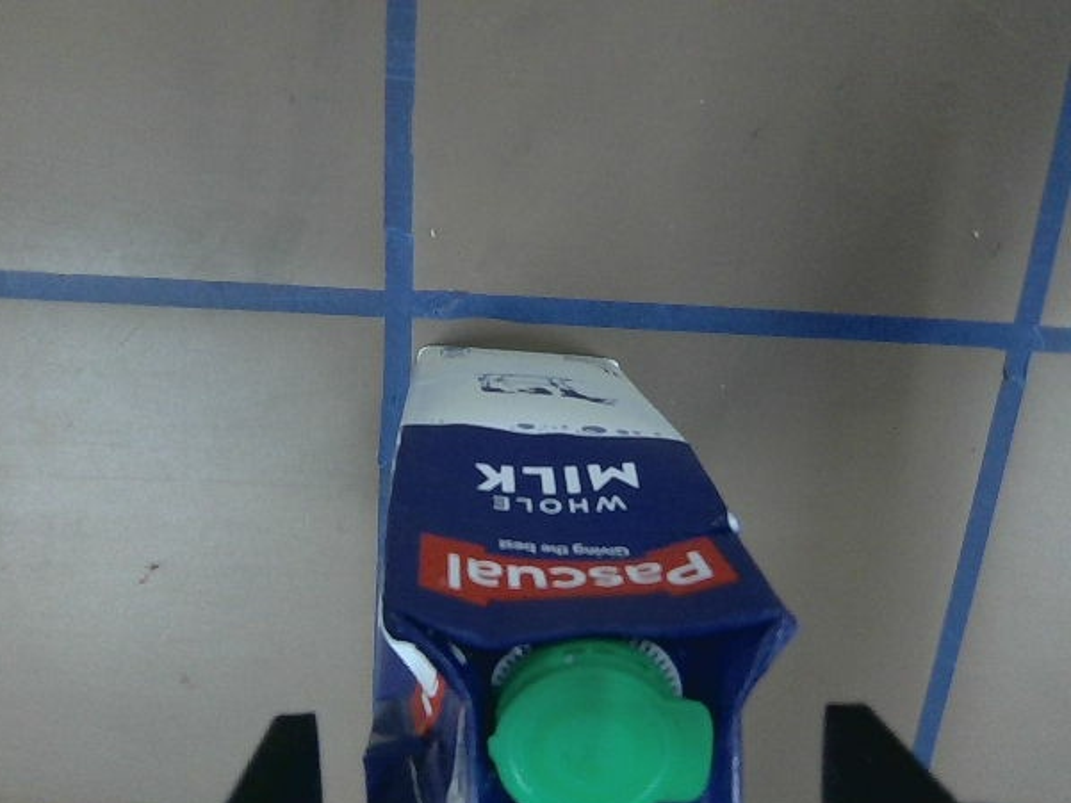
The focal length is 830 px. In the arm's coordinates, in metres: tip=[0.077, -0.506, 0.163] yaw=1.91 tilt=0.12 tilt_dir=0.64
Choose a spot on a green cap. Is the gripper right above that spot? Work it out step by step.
Green cap: at (597, 743)
Spot straight below the gripper: (565, 725)
Error right in the picture ≈ 0.003 m
Error up in the picture ≈ 0.014 m (as if seen from straight overhead; perspective puts the point's pixel below the landing spot)
Picture right, in the arm's axes = (cos(yaw), sin(yaw)) = (cos(1.91), sin(1.91)) = (-0.333, 0.943)
Picture up, in the arm's axes = (-sin(yaw), cos(yaw)) = (-0.943, -0.333)
Move = error right × picture right + error up × picture up = 0.003 × (-0.333, 0.943) + 0.014 × (-0.943, -0.333) = (-0.014, -0.002) m
New position = tip + move = (0.077, -0.506) + (-0.014, -0.002) = (0.063, -0.508) m
Length of the move = √((-0.014)² + (-0.002)²) = 0.014 m
Lined up (within 0.02 m)? 0.014 < 0.02, so yes
